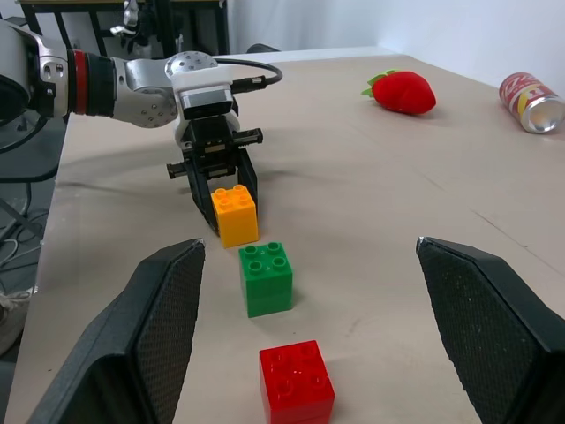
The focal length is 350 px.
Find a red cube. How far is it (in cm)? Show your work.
Location: (297, 382)
Edges: (262, 391), (330, 380)
Apparent size = √((330 - 262)² + (391 - 380)²) = 69 px
Physical size ≈ 3.3 cm
Depth = focal length · physical size / apparent size = 350 · 3.3 / 69 = 16.7 cm
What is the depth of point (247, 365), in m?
0.212
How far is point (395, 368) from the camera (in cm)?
21.0
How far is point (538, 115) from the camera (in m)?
0.525
